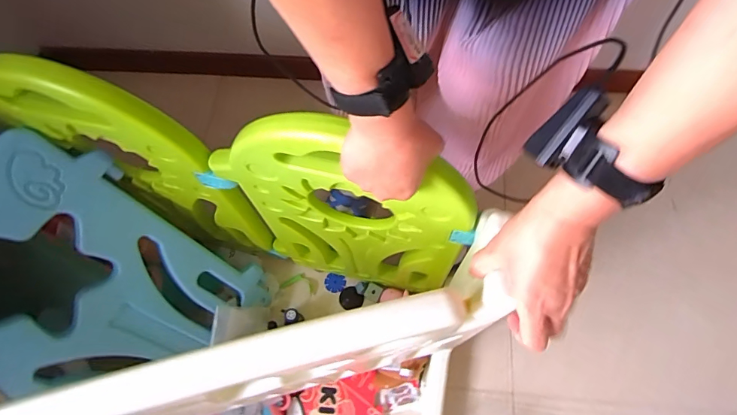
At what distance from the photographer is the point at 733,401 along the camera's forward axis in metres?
0.85

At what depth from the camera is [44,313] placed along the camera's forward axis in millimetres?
767

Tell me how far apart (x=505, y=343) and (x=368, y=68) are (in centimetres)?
77.1

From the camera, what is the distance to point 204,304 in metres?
0.80

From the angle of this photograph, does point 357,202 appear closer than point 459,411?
No

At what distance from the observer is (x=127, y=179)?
27.64 inches

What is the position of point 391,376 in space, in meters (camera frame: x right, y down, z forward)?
(0.046, 0.337, 0.842)

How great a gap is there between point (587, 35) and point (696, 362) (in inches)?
30.51

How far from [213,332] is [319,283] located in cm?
25.5

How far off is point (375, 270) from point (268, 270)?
0.867 feet

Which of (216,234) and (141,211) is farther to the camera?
(216,234)

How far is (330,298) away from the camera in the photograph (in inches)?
37.85

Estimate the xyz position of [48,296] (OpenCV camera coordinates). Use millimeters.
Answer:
(-588, 164, 776)

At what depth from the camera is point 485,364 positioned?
89.0 cm

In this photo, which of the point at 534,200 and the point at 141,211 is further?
the point at 141,211

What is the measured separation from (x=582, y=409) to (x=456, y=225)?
59.1 centimetres

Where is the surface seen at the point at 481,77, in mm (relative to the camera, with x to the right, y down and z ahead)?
(154, -178, 576)

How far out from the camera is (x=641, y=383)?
874mm

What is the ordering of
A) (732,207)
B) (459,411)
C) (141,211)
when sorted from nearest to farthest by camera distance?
(141,211), (459,411), (732,207)

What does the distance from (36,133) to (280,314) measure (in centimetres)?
54.3

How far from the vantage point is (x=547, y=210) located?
0.34 metres

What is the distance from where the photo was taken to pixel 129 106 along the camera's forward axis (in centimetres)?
48.6

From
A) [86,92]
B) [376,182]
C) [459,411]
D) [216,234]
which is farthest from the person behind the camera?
[216,234]
